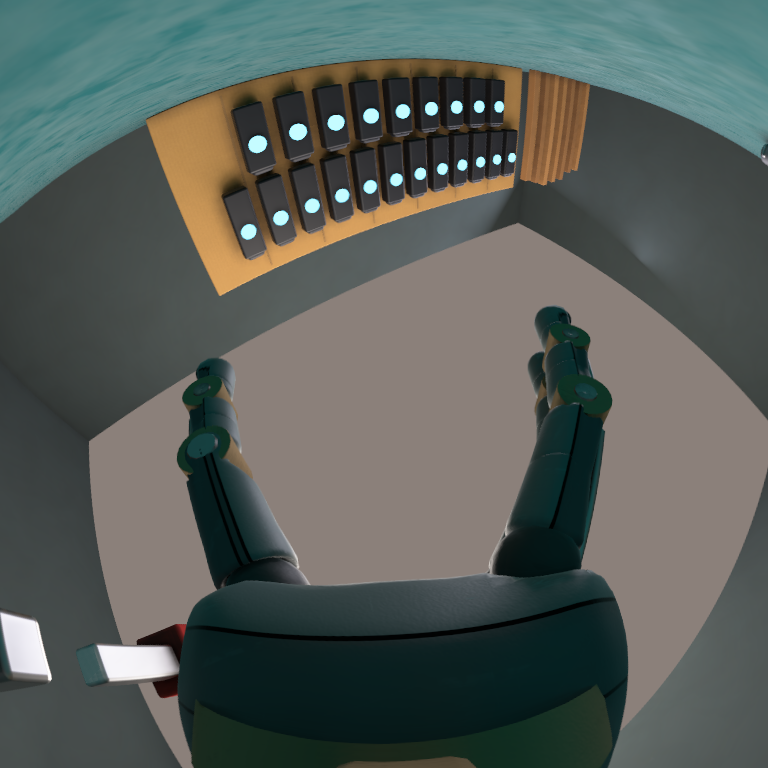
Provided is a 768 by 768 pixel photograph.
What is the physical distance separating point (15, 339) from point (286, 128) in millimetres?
2186

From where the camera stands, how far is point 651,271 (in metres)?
2.19

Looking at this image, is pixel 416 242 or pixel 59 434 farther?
pixel 416 242

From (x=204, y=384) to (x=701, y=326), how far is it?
3402 millimetres

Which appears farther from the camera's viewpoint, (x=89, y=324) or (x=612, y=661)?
(x=89, y=324)

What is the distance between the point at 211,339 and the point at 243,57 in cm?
230.9

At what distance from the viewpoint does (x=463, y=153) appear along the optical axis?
1039 millimetres

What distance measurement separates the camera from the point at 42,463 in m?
1.30

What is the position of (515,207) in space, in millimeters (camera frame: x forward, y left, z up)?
(3094, -1434, 1924)

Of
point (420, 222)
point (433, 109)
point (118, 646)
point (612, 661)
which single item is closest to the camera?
point (612, 661)

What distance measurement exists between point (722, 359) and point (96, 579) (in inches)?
196.70

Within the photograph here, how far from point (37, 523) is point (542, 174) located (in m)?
3.34

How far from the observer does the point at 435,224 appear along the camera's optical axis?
2.70 meters

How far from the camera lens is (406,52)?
0.48 m

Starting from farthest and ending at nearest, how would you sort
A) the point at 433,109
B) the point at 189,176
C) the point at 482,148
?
1. the point at 482,148
2. the point at 433,109
3. the point at 189,176

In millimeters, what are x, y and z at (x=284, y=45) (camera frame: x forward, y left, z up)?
(205, 102, 348)

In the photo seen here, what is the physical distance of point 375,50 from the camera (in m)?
0.40

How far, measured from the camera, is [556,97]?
981mm

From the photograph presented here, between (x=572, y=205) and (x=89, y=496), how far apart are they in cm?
482.4

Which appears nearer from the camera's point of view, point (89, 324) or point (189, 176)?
point (189, 176)

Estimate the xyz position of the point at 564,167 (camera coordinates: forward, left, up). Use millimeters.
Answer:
(1406, -1014, 1216)

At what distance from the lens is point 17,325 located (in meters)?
1.14

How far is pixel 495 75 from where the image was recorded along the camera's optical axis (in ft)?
2.84
